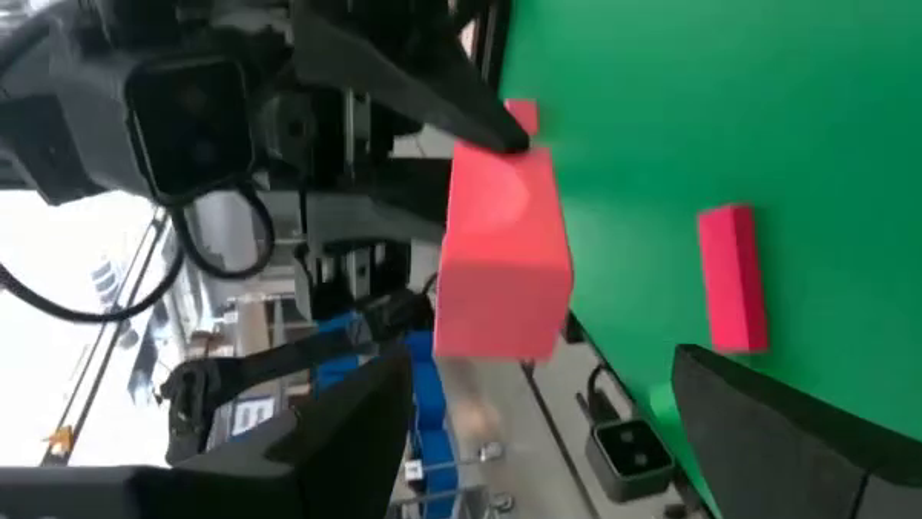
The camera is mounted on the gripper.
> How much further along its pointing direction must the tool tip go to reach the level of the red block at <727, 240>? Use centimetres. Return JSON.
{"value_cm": 15.1}
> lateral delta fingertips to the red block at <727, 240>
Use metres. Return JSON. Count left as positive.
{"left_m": -0.111}
